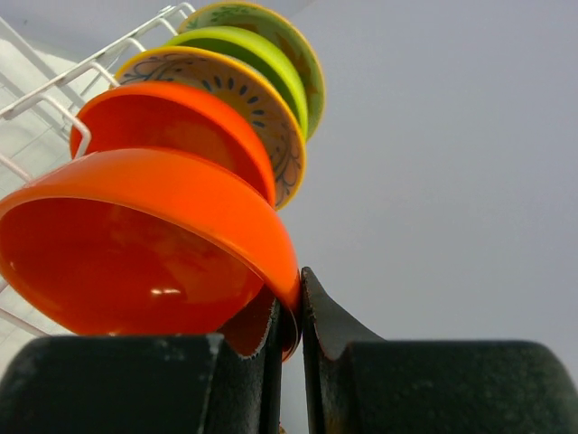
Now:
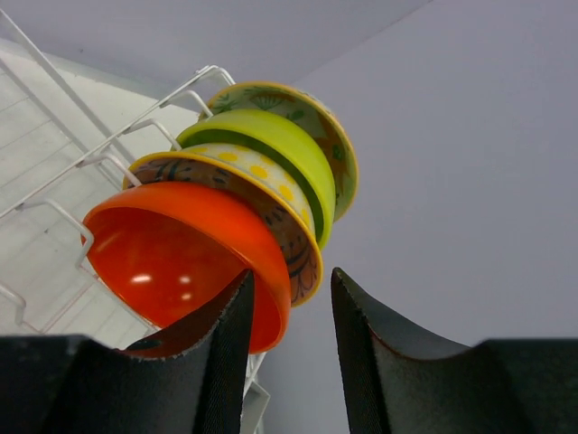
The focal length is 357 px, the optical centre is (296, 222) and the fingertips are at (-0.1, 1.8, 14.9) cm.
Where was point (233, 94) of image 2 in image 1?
[201, 20]
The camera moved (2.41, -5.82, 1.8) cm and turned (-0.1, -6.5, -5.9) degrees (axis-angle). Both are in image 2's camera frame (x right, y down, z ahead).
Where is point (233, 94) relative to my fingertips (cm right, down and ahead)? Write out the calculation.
Match in image 1: (201, 20)
Lens distortion: small
Without the rotation = (201, 20) rotated by (0.1, 6.5, 5.9) degrees = (264, 17)
Shift in y = 17 - 94 = -77 px
Pixels from centre = 17 - 222 = -205 px
Depth = (focal length * move down - pixels from centre * move ahead) / shift = (357 * (-5.82) - (-205) * 1.8) / (-77) = (-2077.74 - (-369)) / (-77) = -1708.74 / (-77) = 22.2 cm
Right of the camera = (x - centre x) * depth / focal length = (233 - 296) * 22.2 / 357 = -3.9 cm
Down from the camera = (y - centre y) * depth / focal length = (94 - 222) * 22.2 / 357 = -8.0 cm
Offset = (right, down, depth) - fingertips = (-3.9, -8.0, 22.2) - (-0.1, 1.8, 14.9) = (-3.8, -9.8, 7.3) cm
Is that point where the fingertips would close? no
